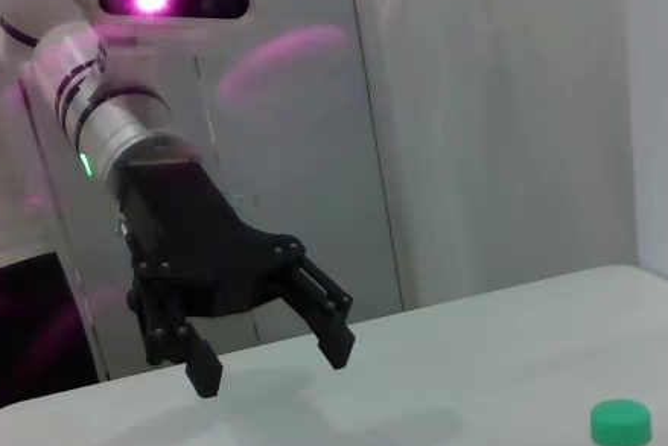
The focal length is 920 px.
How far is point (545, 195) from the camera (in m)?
1.080
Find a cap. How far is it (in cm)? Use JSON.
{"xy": [620, 422], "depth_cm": 33.3}
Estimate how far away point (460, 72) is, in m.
1.257
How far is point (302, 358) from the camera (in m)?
0.770
